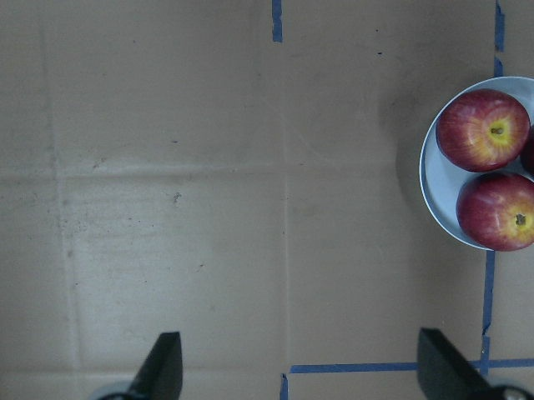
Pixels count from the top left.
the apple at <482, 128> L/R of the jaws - right
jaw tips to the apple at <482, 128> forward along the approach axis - 20.2 centimeters
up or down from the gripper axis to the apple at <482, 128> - up
